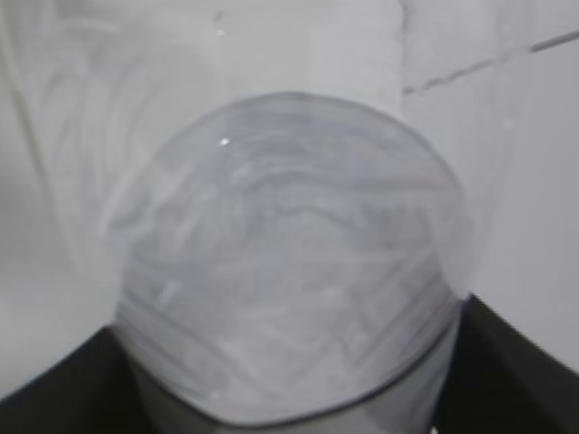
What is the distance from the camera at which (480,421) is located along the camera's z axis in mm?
87

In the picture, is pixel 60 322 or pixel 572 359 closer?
pixel 60 322

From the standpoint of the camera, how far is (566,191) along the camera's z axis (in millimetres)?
378

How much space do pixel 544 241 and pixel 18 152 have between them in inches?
13.47

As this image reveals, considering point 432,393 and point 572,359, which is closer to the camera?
point 432,393

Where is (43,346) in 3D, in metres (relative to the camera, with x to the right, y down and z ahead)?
(-0.109, 0.057, 0.249)

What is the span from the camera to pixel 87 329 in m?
0.262

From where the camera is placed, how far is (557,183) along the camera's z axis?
378mm

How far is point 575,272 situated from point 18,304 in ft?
1.156

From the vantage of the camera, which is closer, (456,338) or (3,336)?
(456,338)

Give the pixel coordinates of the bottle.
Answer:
(281,281)

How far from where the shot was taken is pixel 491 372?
82 mm

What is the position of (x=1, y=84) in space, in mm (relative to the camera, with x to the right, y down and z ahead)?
(-136, -63, 260)

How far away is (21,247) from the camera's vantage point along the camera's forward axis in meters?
0.252

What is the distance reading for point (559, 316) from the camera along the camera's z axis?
39.2 cm

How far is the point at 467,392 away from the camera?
9.3cm

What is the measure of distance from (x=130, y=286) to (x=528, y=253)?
0.286m

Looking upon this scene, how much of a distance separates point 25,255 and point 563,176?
1.112ft
